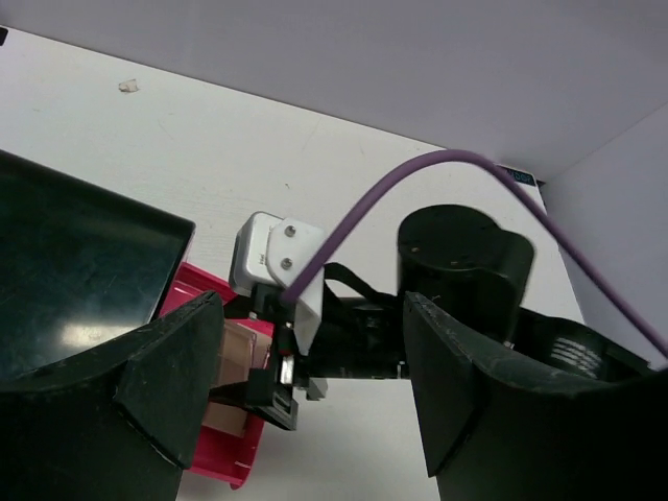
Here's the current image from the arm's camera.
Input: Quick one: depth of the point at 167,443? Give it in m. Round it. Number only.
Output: 0.10
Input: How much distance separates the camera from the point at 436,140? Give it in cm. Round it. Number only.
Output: 81
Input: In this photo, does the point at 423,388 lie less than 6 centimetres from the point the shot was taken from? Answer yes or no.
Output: No
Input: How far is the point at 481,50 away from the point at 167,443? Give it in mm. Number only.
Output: 700
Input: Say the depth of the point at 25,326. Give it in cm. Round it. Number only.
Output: 26
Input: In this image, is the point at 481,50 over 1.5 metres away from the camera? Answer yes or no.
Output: No
